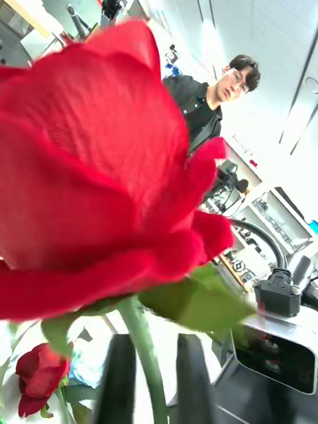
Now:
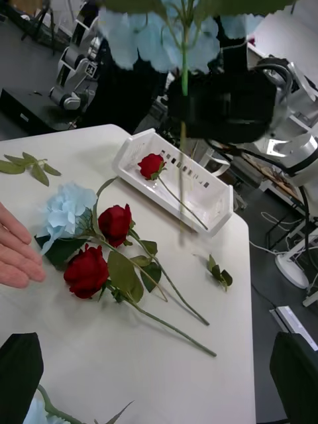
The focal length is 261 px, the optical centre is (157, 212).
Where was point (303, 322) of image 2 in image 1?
out of view
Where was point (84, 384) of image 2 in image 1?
out of view
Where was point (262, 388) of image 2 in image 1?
out of view
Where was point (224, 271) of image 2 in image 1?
out of view
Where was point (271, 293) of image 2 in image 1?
out of view
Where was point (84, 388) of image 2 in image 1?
out of view
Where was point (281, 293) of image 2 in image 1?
out of view
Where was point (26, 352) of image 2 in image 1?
on the gripper
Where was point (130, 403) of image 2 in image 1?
out of view
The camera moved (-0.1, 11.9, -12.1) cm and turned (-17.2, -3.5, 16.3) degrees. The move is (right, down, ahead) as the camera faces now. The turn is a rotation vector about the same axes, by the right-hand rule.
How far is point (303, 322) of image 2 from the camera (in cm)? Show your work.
Match in image 1: out of view, so can't triangulate
Depth by eye ≈ 231.2 cm
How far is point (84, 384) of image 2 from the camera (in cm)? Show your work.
Match in image 1: out of view, so can't triangulate
Depth by eye ≈ 32.6 cm
